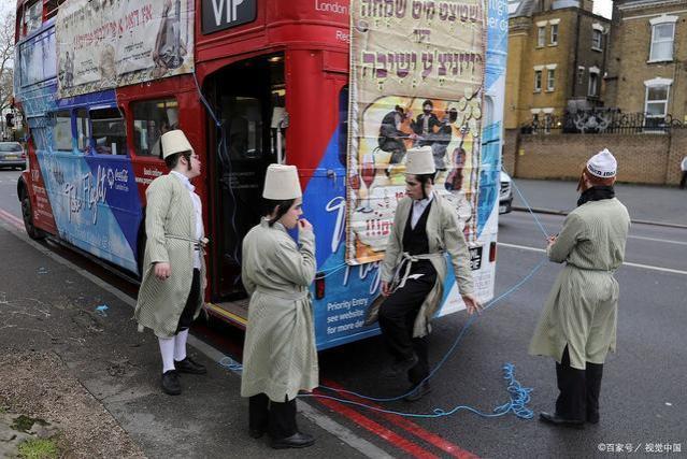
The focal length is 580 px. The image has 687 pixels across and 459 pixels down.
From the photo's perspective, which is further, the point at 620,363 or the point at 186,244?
the point at 620,363

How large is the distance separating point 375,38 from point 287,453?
2917mm

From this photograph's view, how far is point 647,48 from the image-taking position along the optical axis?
96.8 ft

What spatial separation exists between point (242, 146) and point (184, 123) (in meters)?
0.78

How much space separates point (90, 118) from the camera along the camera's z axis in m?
7.20

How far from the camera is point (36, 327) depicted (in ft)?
18.9

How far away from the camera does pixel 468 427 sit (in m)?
3.91

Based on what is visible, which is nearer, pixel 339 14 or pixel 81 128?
pixel 339 14

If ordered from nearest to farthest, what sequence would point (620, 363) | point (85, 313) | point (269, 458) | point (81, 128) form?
point (269, 458) < point (620, 363) < point (85, 313) < point (81, 128)

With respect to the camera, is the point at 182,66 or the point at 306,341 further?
the point at 182,66

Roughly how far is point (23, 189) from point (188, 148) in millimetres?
8349

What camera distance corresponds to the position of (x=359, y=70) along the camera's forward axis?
4188mm

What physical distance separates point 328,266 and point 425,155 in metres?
1.09

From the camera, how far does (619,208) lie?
3658mm

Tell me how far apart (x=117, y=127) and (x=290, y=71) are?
3.37 meters

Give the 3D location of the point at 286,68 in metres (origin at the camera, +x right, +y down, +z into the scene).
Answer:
(-0.39, -1.11, 3.99)

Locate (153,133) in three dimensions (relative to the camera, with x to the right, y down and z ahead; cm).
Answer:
(-195, -98, 592)

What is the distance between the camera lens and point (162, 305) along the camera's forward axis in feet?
14.2

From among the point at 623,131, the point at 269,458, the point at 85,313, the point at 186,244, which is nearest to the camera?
the point at 269,458

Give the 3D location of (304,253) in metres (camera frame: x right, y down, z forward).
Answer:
(-0.23, 0.14, 3.44)

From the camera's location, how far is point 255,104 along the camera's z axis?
5.95m

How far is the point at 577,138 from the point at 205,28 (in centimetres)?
2534

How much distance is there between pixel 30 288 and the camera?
286 inches
